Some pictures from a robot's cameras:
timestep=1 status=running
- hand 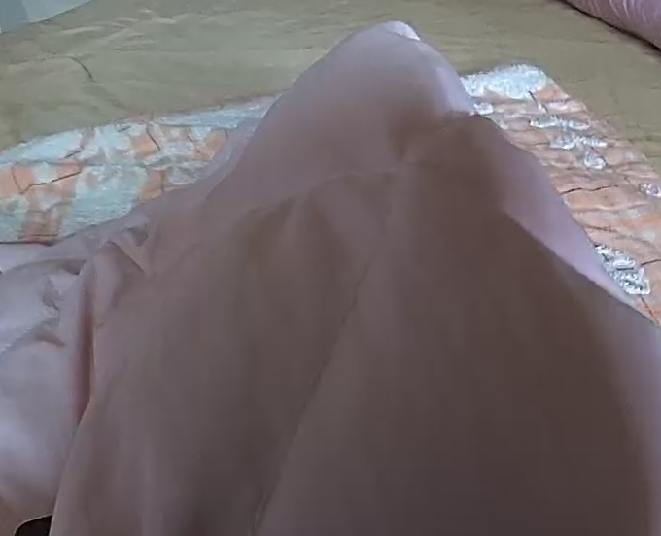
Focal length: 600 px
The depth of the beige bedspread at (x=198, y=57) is 75.8 cm.
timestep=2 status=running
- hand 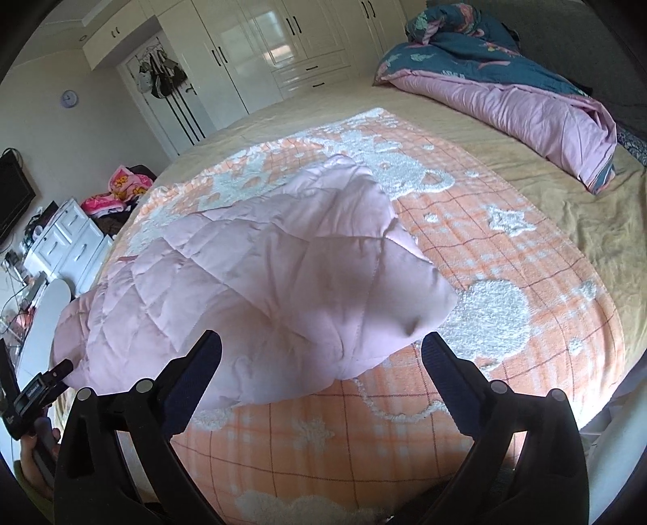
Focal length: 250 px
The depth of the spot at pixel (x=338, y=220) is 18.7 cm.
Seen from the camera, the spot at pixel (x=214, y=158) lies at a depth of 91.1 cm.
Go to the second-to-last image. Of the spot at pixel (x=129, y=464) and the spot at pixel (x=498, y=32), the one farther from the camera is the spot at pixel (x=498, y=32).
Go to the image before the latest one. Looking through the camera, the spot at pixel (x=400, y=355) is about 7.5 cm away.
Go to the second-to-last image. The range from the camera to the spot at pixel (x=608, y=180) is 40.2 cm.
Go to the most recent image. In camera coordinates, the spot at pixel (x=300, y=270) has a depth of 18.8 cm.
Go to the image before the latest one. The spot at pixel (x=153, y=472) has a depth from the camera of 7.9 cm.
